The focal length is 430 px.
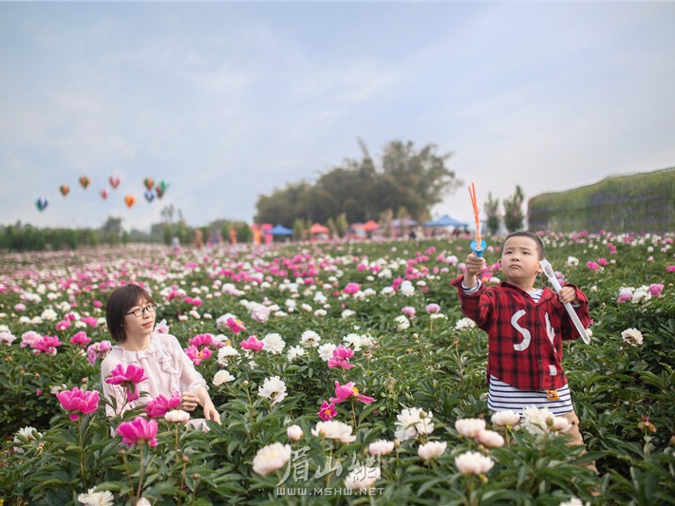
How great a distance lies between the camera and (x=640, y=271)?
16.1 ft

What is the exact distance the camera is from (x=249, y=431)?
1672mm

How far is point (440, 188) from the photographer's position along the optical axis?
46.4m

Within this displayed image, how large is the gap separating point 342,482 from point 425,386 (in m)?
0.91

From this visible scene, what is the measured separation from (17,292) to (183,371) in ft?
20.1

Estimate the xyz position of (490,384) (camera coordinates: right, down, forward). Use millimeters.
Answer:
(680, 587, 1925)

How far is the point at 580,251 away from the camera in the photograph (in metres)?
7.44

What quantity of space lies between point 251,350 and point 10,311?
4.78m

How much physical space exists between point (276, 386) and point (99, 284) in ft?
20.9

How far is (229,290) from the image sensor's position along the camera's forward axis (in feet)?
16.1

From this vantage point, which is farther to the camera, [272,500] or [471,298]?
[471,298]

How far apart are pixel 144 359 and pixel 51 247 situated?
21935 millimetres

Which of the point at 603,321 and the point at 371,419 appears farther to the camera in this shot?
the point at 603,321

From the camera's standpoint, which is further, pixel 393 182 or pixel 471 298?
pixel 393 182

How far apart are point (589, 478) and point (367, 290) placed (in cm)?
296

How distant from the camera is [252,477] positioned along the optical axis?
1.45m

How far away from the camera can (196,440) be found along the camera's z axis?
5.21ft

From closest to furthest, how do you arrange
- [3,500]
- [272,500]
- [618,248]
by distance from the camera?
[272,500] < [3,500] < [618,248]

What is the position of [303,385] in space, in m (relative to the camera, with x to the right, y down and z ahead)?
(-0.20, 0.76, 2.46)

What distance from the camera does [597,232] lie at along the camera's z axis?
38.1 ft

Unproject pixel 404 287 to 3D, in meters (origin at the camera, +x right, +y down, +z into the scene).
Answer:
(0.65, 0.33, 4.19)

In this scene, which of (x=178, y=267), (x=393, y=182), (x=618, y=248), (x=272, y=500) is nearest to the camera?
(x=272, y=500)

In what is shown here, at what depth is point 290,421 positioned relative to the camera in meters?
1.75
